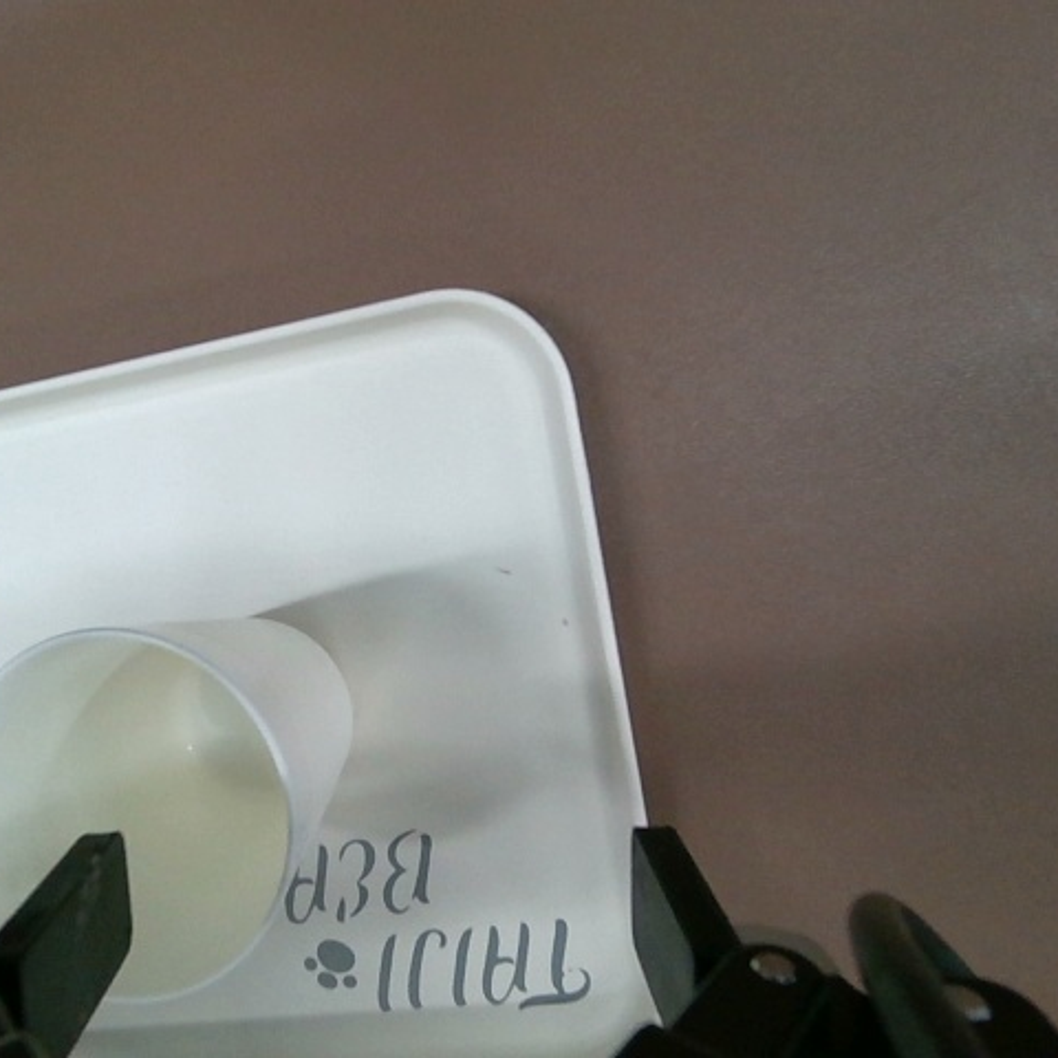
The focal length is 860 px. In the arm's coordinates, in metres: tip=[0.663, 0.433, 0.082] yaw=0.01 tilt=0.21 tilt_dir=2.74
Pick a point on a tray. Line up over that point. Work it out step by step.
Tray: at (389, 444)
Going straight down, the gripper lands at: (449, 734)
Error right in the picture ≈ -0.016 m
Error up in the picture ≈ 0.082 m
Picture right, in the arm's axes = (cos(yaw), sin(yaw)) = (cos(0.01), sin(0.01)) = (1.000, 0.010)
Picture up, in the arm's axes = (-sin(yaw), cos(yaw)) = (-0.010, 1.000)
Move = error right * picture right + error up * picture up = -0.016 * (1.000, 0.010) + 0.082 * (-0.010, 1.000) = (-0.017, 0.082) m
Target = tip + move = (0.663, 0.433) + (-0.017, 0.082) = (0.646, 0.515) m
Length of the move = sqrt((-0.017)^2 + 0.082^2) = 0.084 m
Lined up already (within 0.02 m)? 0.084 >= 0.02, so no
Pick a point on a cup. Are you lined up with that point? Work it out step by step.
Cup: at (144, 807)
Going straight down, the gripper lands at: (449, 734)
Error right in the picture ≈ -0.078 m
Error up in the picture ≈ -0.015 m
Picture right, in the arm's axes = (cos(yaw), sin(yaw)) = (cos(0.01), sin(0.01)) = (1.000, 0.010)
Picture up, in the arm's axes = (-sin(yaw), cos(yaw)) = (-0.010, 1.000)
Move = error right * picture right + error up * picture up = -0.078 * (1.000, 0.010) + (-0.015) * (-0.010, 1.000) = (-0.078, -0.016) m
Target = tip + move = (0.663, 0.433) + (-0.078, -0.016) = (0.585, 0.417) m
Length of the move = sqrt((-0.078)^2 + (-0.016)^2) = 0.080 m
Lined up (within 0.02 m)? 0.080 >= 0.02, so no
